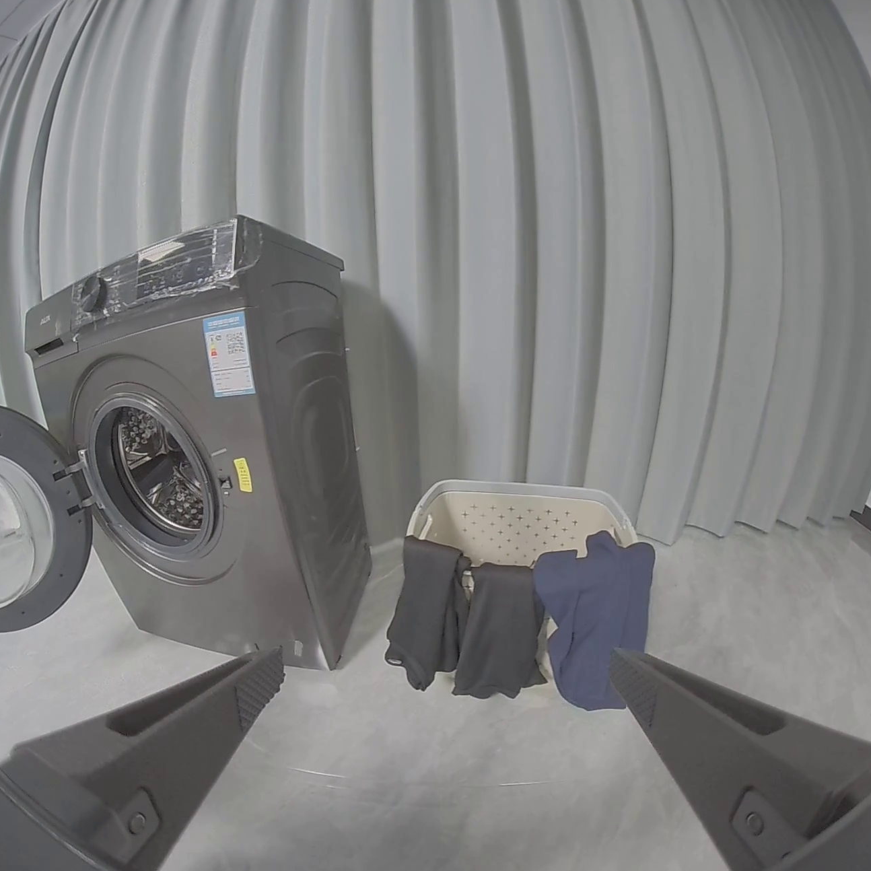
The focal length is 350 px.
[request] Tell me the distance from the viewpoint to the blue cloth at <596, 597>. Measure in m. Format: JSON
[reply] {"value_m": 0.457}
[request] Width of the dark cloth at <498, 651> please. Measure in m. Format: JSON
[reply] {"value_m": 0.114}
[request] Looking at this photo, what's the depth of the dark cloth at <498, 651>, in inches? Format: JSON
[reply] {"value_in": 20.6}
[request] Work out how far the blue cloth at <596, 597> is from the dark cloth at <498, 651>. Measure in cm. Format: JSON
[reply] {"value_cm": 18.1}
